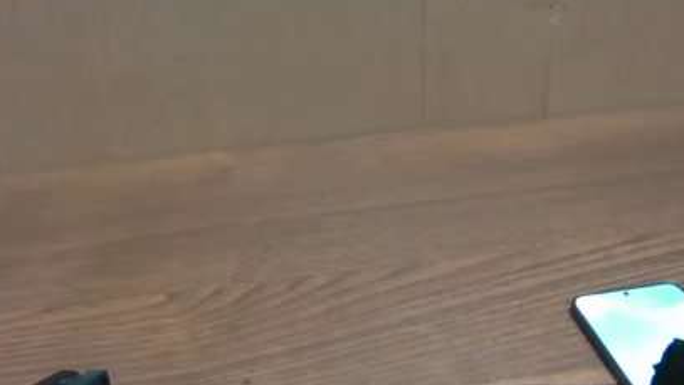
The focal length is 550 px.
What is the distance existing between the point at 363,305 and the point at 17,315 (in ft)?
0.82

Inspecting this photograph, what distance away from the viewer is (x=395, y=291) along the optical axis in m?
0.38

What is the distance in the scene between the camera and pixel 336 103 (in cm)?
61.8

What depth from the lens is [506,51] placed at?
607 mm

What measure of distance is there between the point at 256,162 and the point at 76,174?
0.648 feet

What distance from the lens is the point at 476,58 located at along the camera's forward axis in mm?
607

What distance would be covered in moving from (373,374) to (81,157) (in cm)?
45.8

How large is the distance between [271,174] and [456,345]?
29.5 cm

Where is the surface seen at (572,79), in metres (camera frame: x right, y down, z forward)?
(0.267, -0.130, 0.625)

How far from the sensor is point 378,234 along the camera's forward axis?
449 mm

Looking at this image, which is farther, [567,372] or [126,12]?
[126,12]

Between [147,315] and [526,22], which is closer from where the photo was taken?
[147,315]

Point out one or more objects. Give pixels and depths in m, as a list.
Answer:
- phone [649,332]: 0.317 m
- brown wall [326,21]: 0.579 m

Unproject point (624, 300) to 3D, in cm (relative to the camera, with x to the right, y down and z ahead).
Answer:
(18.2, 6.9, 34.1)

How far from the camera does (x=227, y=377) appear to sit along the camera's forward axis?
32.6cm

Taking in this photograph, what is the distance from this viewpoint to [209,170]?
1.920 feet

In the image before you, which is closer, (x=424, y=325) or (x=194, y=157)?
(x=424, y=325)

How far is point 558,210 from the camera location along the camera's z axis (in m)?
0.46
